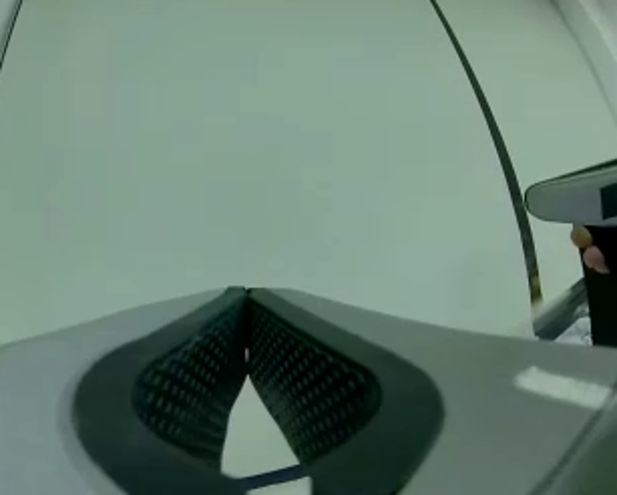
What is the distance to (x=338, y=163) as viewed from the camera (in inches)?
33.15

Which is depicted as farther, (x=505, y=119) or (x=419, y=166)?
(x=505, y=119)

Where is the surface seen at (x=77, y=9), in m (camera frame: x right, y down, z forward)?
(-0.705, -0.698, 0.555)

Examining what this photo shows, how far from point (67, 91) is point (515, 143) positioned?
165.9 centimetres

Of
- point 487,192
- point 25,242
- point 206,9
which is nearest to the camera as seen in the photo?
point 25,242

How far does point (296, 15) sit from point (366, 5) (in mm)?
351

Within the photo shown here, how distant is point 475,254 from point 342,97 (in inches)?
26.56

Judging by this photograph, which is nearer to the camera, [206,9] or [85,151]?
[85,151]

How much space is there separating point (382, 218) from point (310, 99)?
1.330ft

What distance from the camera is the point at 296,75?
81.5cm

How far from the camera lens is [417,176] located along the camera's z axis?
0.945 meters

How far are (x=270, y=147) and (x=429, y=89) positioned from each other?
686 mm

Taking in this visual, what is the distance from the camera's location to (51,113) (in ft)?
1.800

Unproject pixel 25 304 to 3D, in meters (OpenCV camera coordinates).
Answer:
(-0.622, 0.183, 0.535)

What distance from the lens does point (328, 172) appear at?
2.715ft

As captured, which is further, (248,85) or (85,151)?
(248,85)

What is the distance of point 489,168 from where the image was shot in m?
1.087

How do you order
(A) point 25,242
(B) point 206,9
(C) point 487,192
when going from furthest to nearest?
(C) point 487,192
(B) point 206,9
(A) point 25,242

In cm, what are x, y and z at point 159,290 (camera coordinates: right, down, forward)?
(-32.9, 11.3, 65.6)

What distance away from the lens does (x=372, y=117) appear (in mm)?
902

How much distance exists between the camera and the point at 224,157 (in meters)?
0.721

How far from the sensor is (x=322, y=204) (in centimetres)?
81.4

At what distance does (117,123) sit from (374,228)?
0.752m
